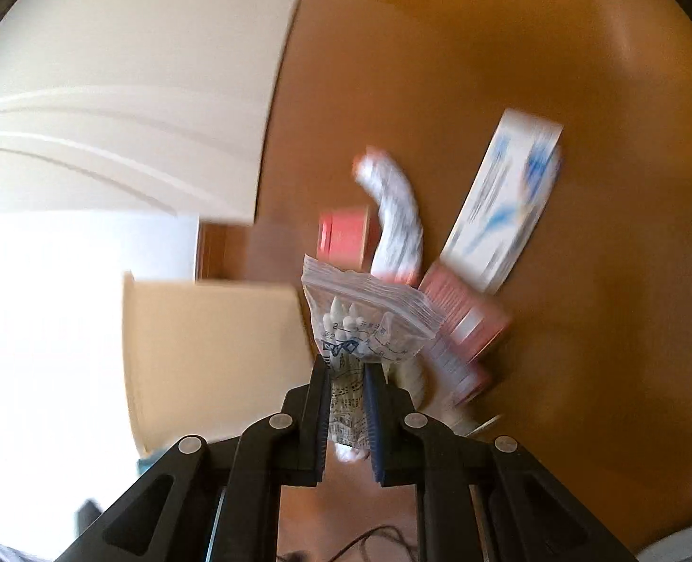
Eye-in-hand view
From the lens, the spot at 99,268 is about 0.576 m away.
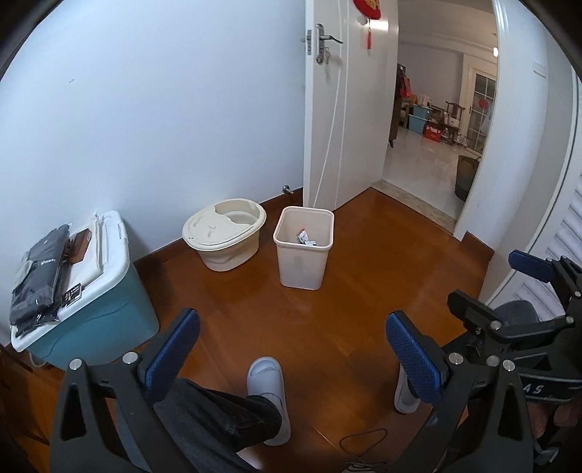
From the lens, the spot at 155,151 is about 0.730 m away.
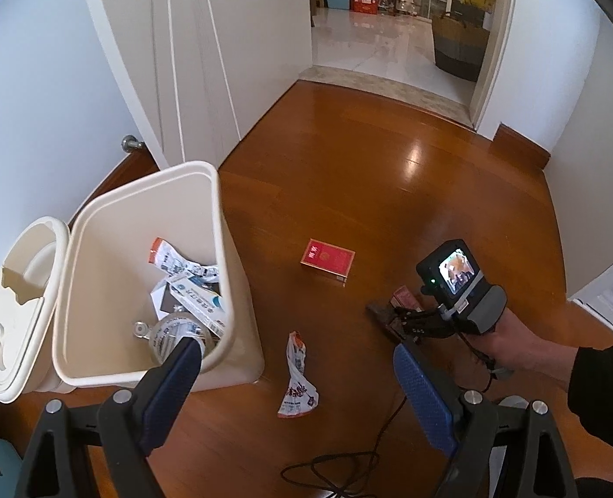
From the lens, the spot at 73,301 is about 0.221 m away.
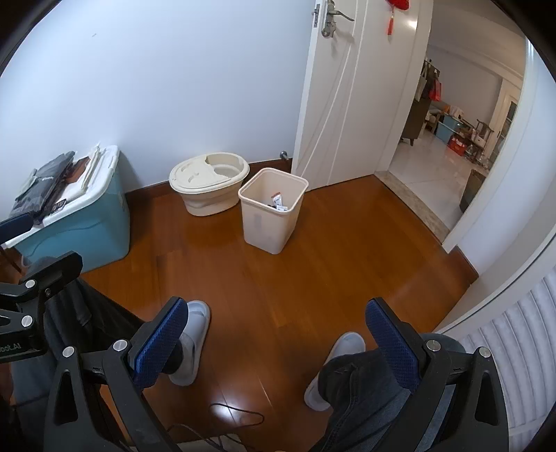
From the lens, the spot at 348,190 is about 1.295 m away.
